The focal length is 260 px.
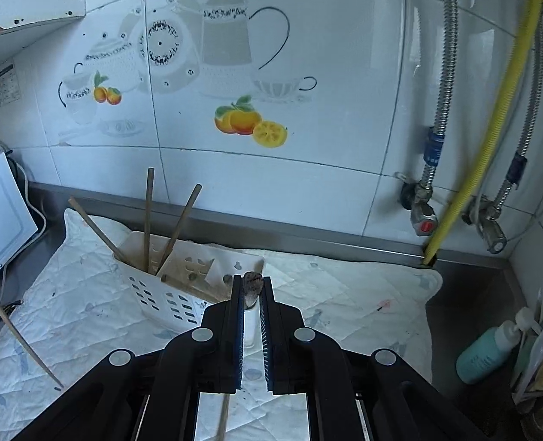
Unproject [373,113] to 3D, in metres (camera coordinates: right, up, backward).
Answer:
(0.127, 0.130, -0.290)

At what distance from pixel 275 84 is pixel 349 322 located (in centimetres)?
37.1

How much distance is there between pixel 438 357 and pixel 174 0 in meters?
0.665

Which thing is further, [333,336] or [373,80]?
[333,336]

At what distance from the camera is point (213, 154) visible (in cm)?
37.1

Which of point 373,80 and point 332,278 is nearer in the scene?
point 373,80

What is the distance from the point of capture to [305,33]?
247 millimetres

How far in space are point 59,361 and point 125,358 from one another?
415 mm

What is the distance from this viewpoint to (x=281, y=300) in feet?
1.424

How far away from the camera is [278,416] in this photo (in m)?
0.279

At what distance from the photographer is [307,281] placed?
0.430m

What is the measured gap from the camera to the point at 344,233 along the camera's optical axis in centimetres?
40.8

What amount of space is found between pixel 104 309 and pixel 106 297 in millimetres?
27

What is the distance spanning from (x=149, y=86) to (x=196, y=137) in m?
0.107

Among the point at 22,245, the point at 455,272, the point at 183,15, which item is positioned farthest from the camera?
the point at 22,245

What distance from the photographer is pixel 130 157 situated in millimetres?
401

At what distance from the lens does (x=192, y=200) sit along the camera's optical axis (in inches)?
11.88

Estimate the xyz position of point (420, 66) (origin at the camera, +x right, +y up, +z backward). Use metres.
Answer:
(0.181, 0.179, -0.238)

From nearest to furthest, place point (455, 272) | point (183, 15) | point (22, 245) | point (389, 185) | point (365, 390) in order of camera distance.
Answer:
point (365, 390) → point (183, 15) → point (389, 185) → point (455, 272) → point (22, 245)

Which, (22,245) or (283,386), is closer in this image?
(283,386)

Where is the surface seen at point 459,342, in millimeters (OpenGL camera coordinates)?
(355, -222, -359)

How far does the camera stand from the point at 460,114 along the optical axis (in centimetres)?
25.4

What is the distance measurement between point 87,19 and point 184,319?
49.6cm
